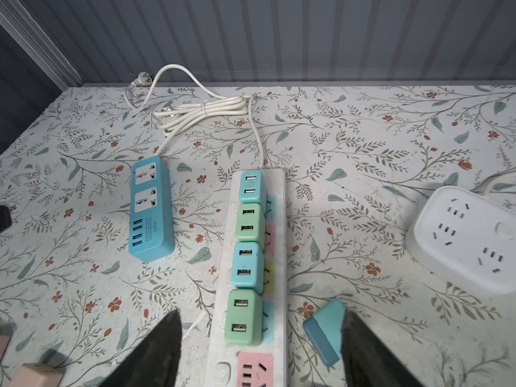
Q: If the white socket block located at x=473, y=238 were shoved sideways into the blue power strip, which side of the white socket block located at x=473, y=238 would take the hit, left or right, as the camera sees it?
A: left
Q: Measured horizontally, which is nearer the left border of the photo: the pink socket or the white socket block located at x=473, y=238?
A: the pink socket
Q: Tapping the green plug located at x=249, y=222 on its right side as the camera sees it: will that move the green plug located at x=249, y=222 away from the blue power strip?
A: no
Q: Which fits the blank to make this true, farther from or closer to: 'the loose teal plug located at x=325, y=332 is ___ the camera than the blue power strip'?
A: closer to
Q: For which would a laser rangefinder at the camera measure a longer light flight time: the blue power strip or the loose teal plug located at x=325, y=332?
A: the blue power strip
